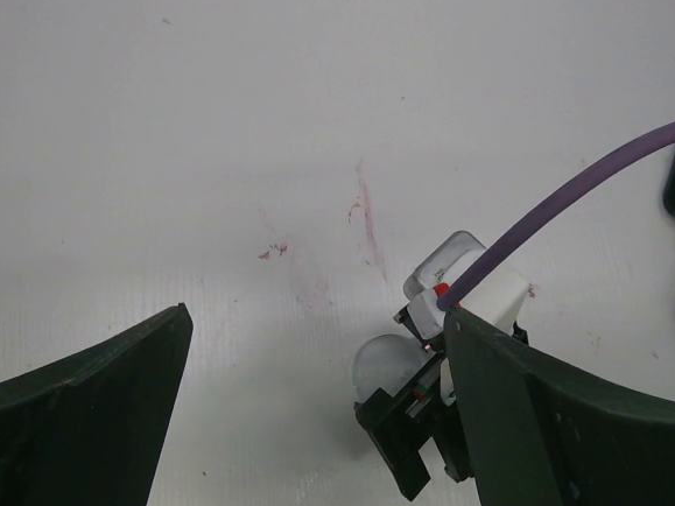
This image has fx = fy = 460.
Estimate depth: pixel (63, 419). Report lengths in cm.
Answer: 8.1 centimetres.
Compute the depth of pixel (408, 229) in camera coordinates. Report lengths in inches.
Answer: 16.0 inches.
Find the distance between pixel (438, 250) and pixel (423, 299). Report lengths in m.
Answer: 0.028 metres.
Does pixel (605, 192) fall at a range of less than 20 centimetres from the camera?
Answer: No.
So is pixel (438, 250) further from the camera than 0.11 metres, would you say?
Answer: Yes.
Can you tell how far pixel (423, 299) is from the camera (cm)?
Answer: 20.3 centimetres.
